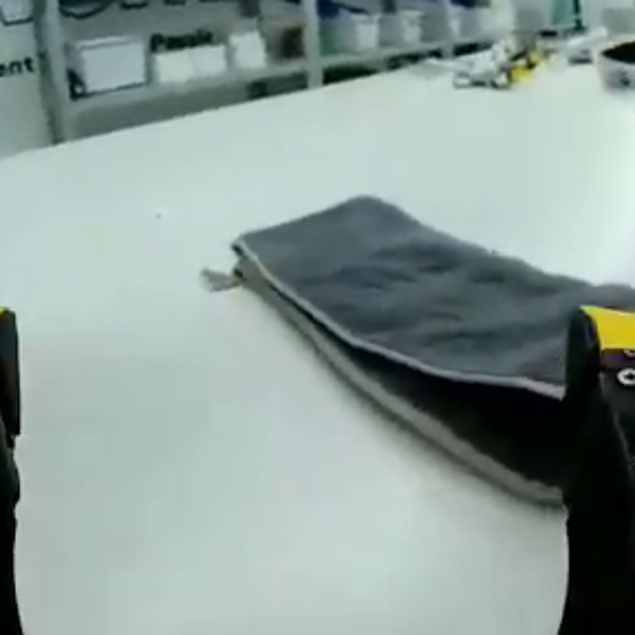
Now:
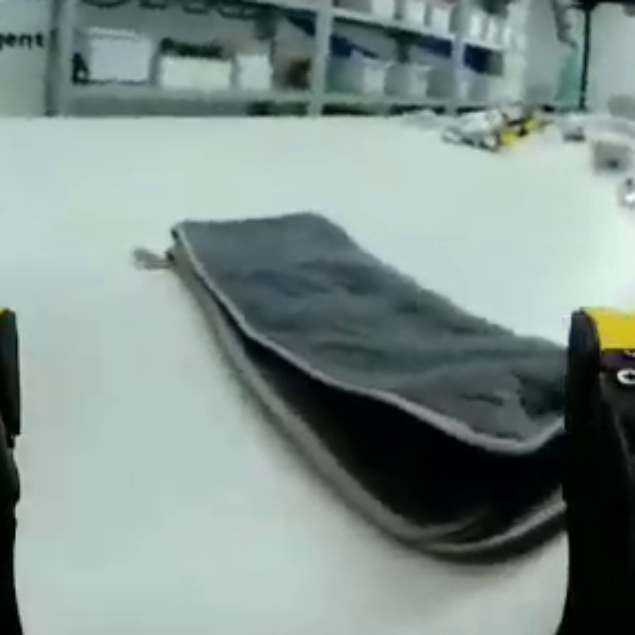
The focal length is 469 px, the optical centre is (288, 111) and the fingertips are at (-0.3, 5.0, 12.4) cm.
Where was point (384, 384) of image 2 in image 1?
[507, 369]
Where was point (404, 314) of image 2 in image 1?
[486, 284]
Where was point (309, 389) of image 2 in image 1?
[431, 385]
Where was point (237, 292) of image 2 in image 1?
[318, 297]
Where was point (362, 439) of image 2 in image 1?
[493, 421]
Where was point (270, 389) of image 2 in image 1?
[388, 391]
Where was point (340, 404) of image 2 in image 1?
[467, 394]
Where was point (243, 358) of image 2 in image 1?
[350, 366]
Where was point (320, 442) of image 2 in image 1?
[447, 429]
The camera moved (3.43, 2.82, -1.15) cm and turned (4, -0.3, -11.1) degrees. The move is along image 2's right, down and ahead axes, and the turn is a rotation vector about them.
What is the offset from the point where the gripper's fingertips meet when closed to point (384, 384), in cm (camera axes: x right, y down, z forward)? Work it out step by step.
Same point in image 1: (507, 369)
Lens distortion: too large to triangulate
Estimated depth ≈ 18.4 cm
Right of the camera ≈ 4.4 cm
Down from the camera ≈ 12.5 cm
Offset = (right, down, depth) - fingertips = (4.4, 12.5, 18.4) - (-0.3, 5.0, 12.4) = (4.7, 7.5, 6.0) cm
Is that point where the fingertips would close? no
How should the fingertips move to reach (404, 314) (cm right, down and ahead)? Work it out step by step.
Same point in image 1: (486, 284)
Lens distortion: too large to triangulate
Estimated depth ≈ 30.1 cm
Right of the camera ≈ 8.2 cm
Down from the camera ≈ 14.3 cm
Offset = (right, down, depth) - fingertips = (8.2, 14.3, 30.1) - (-0.3, 5.0, 12.4) = (8.5, 9.3, 17.7) cm
Is that point where the fingertips would close? no
